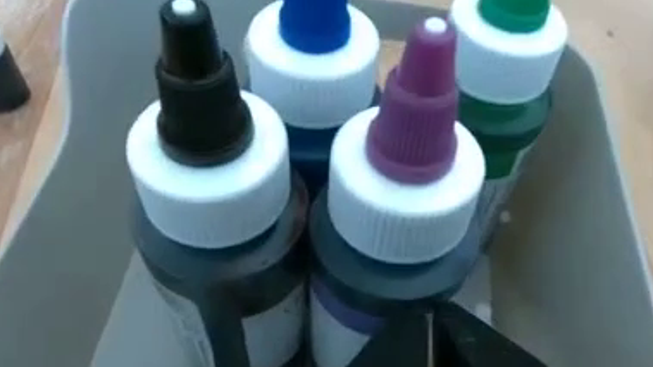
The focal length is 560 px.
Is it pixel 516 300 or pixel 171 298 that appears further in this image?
pixel 516 300

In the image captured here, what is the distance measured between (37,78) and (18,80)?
0.017 meters

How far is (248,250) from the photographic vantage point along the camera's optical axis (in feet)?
0.343

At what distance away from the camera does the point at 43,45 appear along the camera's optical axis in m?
0.267

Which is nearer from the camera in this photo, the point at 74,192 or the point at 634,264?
the point at 634,264

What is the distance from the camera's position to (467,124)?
5.19 inches

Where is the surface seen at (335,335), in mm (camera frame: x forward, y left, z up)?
(121, -2, -33)

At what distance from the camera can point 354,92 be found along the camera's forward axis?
0.380ft

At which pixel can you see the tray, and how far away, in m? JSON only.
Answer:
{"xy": [614, 311], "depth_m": 0.113}

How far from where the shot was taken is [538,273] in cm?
15.6

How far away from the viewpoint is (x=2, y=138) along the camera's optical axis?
0.753 feet

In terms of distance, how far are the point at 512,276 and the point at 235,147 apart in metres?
0.117

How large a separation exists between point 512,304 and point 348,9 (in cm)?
10.7

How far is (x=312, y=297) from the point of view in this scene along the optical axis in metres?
0.122

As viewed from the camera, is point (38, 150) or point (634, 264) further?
point (38, 150)

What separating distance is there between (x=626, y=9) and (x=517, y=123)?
0.238 metres

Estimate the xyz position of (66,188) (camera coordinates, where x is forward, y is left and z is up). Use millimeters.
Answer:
(153, 68, -2)

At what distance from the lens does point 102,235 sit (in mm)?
173
